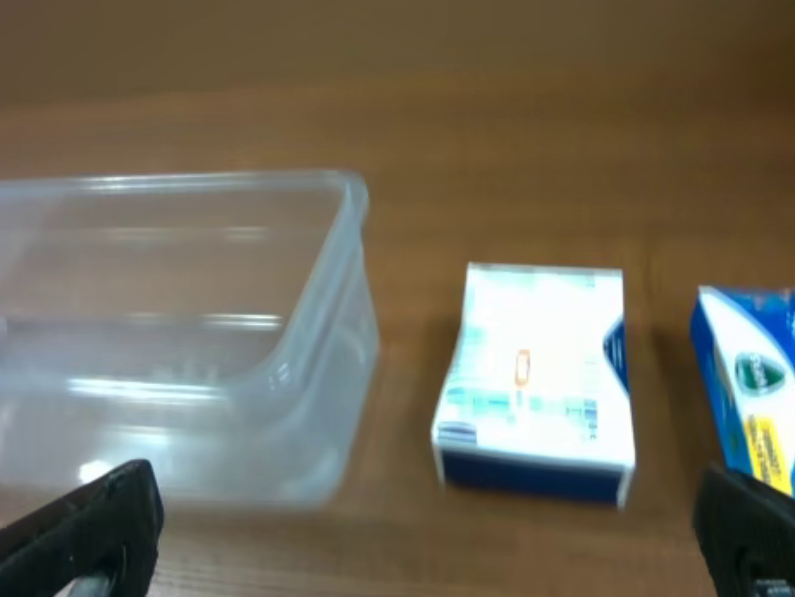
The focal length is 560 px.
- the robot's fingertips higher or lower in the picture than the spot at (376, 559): higher
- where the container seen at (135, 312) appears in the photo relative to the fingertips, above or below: above
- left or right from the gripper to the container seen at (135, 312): left
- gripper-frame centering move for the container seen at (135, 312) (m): left 0.195; down 0.089
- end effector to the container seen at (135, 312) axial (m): 0.237
